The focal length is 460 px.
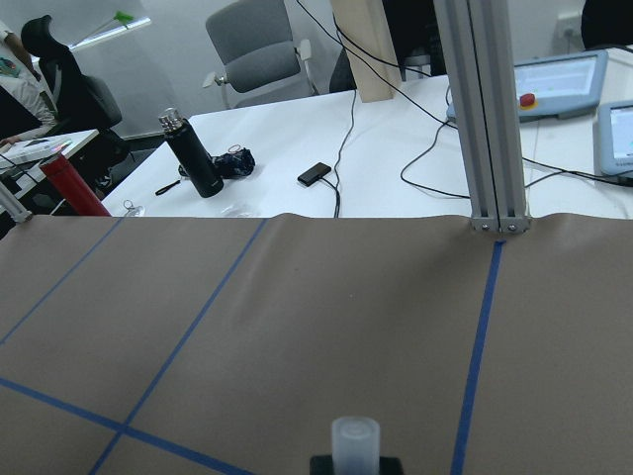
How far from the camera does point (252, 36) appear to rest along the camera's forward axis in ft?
7.847

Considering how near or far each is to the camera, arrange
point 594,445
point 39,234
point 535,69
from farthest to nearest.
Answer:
point 39,234, point 535,69, point 594,445

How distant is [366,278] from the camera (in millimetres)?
619

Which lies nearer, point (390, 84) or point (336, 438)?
point (336, 438)

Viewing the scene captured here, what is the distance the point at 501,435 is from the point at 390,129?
2.725 feet

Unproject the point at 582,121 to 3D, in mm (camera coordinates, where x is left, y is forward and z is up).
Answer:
(-511, 876, 221)

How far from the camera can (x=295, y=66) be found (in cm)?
242.4

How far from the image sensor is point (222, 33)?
7.865 ft

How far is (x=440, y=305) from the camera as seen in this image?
54.3 cm

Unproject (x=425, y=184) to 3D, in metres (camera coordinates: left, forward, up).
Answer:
(-0.216, 0.906, 0.102)

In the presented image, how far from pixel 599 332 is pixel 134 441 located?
534 millimetres

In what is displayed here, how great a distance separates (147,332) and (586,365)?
1.890 feet

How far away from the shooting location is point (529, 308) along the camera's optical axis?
0.500m

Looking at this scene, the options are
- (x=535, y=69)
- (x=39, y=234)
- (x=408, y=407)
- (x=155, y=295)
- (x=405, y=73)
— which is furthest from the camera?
(x=405, y=73)

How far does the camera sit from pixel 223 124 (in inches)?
60.04

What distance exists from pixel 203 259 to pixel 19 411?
34.4 centimetres

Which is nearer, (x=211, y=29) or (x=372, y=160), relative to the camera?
(x=372, y=160)

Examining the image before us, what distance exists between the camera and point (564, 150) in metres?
0.831

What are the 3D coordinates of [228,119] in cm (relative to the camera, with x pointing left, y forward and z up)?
(29.6, 153.8, 39.3)

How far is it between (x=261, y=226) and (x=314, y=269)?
0.175 m

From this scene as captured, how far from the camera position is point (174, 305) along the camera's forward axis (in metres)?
0.722

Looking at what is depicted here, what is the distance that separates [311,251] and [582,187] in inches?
18.11

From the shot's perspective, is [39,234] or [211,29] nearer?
[39,234]
